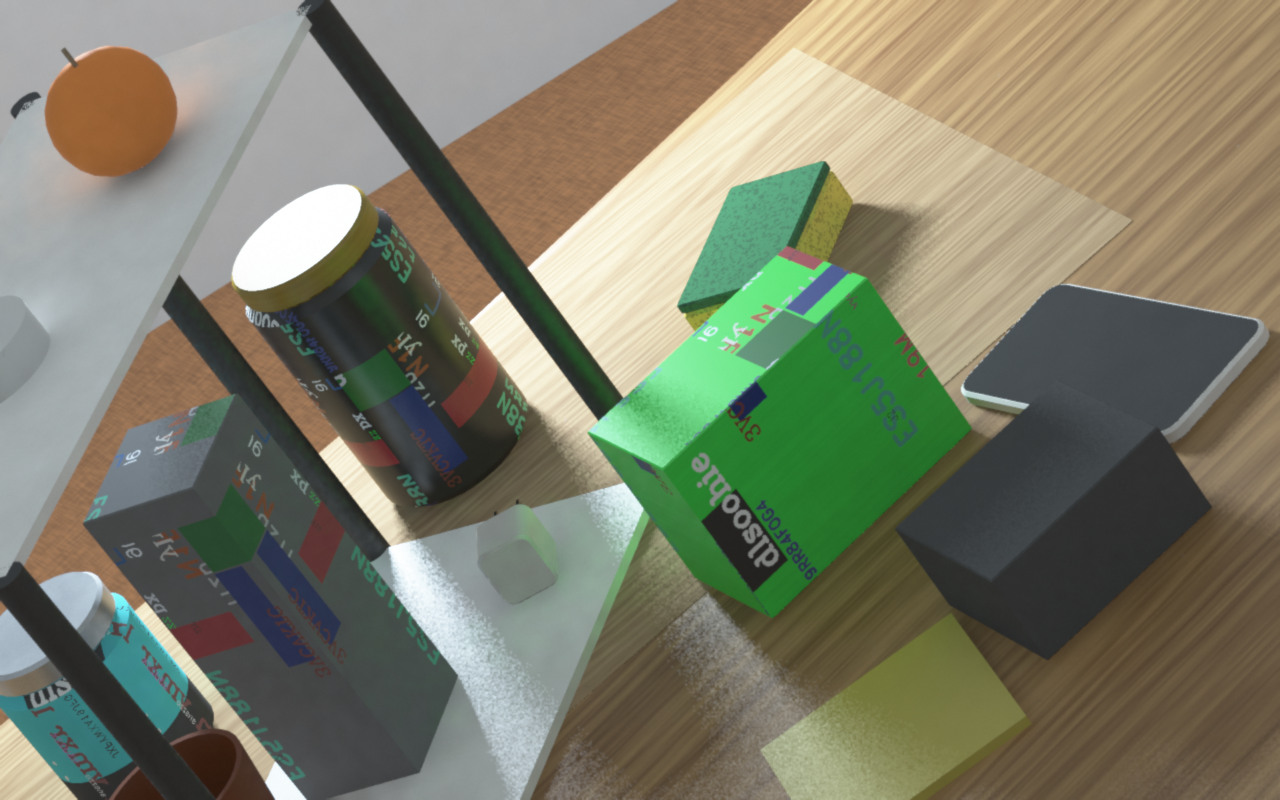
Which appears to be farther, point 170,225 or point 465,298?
point 465,298

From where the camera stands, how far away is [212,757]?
2570mm

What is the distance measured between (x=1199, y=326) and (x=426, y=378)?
1.429 feet

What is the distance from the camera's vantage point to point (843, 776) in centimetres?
243.9

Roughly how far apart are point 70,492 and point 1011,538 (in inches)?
111.19

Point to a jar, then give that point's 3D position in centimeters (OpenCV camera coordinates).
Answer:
[64,711], at (-28.0, 15.2, 272.7)

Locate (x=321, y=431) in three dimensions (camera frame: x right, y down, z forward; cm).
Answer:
(-28.3, 2.8, 497.6)

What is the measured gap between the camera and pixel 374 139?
5.26m

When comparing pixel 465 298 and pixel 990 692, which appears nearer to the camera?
pixel 990 692

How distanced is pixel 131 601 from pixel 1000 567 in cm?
259.8

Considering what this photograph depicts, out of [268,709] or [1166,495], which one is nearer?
[1166,495]

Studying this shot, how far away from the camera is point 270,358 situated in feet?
16.86

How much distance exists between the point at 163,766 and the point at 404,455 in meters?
0.47

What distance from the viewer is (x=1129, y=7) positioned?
2.82 metres

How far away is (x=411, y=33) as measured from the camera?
521.1cm

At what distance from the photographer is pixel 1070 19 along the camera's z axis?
2.85 m

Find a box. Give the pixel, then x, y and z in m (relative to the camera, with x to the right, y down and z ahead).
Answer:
(1053, 518), at (0.178, 0.051, 2.414)

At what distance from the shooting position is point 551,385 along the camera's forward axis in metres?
2.86

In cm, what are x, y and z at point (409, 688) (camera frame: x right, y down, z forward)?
(-10.9, 13.6, 264.5)
